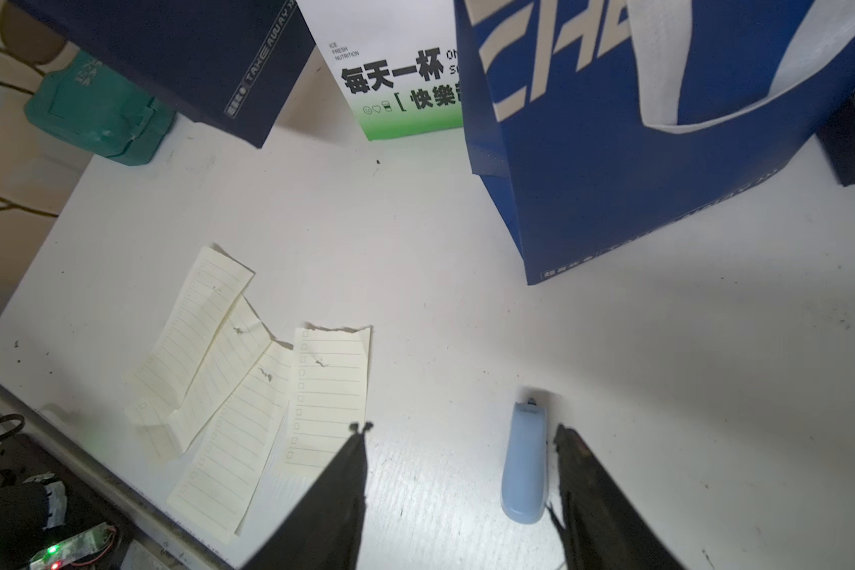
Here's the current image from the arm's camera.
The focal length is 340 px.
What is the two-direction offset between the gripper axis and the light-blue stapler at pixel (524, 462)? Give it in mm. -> right 40 mm / down 105 mm
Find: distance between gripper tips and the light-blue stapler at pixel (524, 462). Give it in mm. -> 133 mm
